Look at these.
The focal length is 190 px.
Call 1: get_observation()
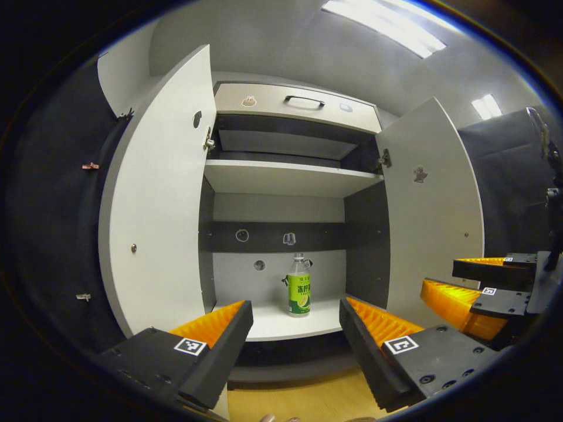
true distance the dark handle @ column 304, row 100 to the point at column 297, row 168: 0.250 metres
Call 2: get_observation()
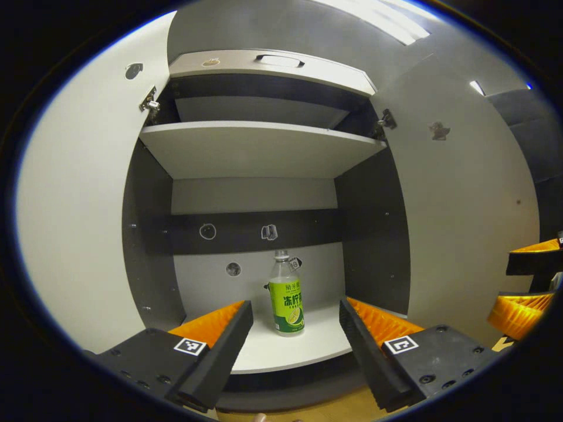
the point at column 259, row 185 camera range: 0.525 metres
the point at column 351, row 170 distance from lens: 0.496 metres
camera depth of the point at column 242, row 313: 0.127 metres
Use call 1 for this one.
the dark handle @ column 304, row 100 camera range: 0.456 metres
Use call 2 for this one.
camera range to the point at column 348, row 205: 0.518 metres
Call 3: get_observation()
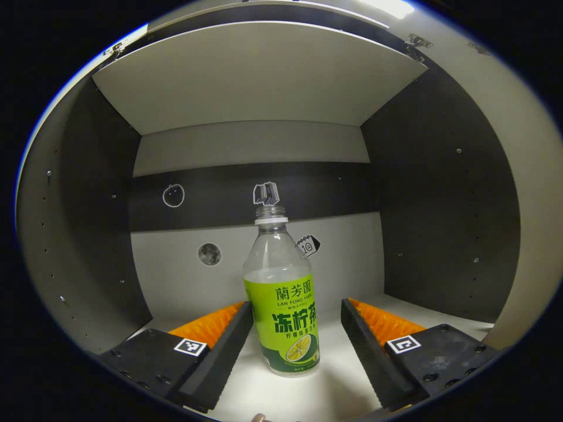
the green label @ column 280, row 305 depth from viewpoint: 0.128 metres
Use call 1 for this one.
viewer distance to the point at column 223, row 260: 0.601 metres
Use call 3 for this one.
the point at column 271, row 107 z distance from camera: 0.298 metres
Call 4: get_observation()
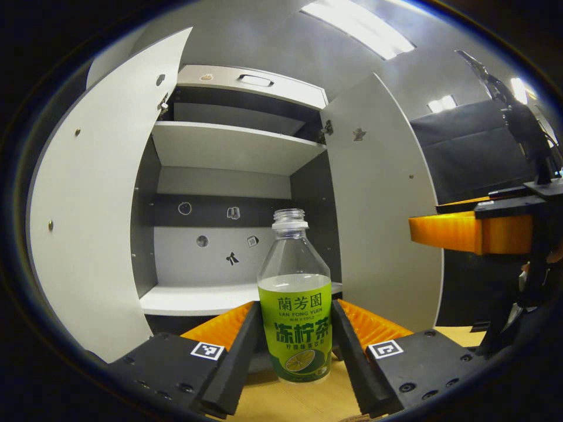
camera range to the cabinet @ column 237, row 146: 0.502 metres
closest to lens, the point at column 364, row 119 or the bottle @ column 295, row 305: the bottle @ column 295, row 305
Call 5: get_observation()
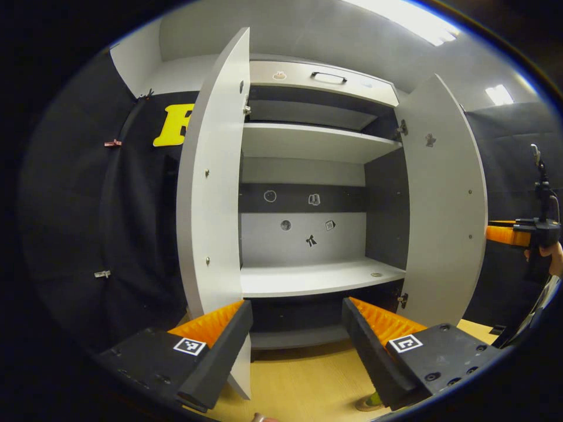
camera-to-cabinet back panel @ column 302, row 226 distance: 0.694 metres
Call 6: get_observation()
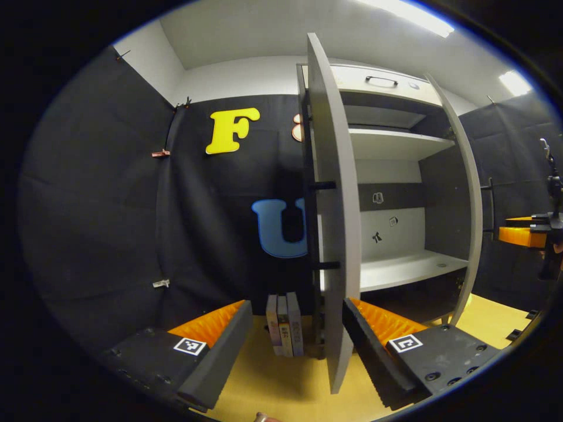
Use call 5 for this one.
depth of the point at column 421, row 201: 0.399 metres
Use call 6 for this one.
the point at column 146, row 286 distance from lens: 0.659 metres
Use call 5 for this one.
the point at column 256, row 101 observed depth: 0.515 metres
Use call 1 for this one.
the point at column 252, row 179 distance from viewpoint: 0.511 metres
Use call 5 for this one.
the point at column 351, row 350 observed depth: 0.440 metres
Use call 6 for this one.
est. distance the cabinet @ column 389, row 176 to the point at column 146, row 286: 1.235 metres
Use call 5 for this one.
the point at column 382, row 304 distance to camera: 0.522 metres
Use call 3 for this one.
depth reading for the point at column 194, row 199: 0.299 metres
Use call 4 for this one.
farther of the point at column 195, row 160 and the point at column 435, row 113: the point at column 435, row 113
